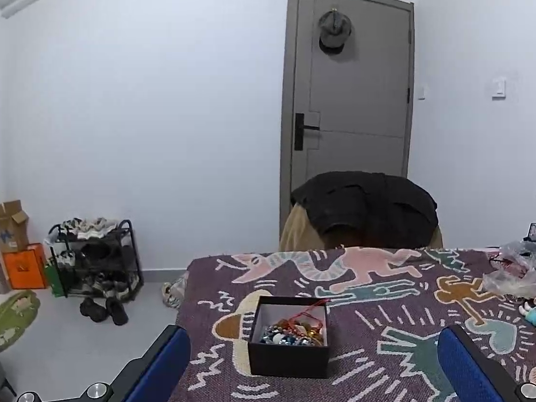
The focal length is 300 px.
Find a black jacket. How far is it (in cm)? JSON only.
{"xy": [394, 215], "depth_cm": 92.3}
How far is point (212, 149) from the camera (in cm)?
169.5
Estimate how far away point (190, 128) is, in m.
1.616
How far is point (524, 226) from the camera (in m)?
1.011
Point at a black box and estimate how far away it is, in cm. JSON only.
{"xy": [276, 360], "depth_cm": 35.8}
